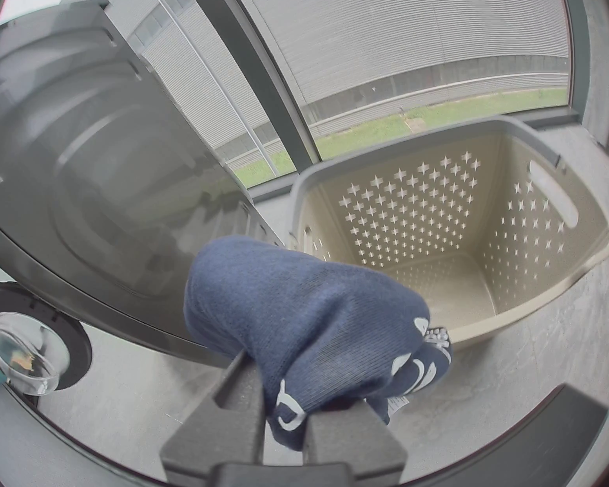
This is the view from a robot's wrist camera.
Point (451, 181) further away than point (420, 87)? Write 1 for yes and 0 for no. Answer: 0
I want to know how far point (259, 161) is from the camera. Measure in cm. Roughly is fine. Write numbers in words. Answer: Eighty-four centimetres.
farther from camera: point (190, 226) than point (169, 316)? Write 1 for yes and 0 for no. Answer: 1
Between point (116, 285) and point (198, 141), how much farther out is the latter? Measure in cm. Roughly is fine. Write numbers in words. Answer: Seventeen centimetres.
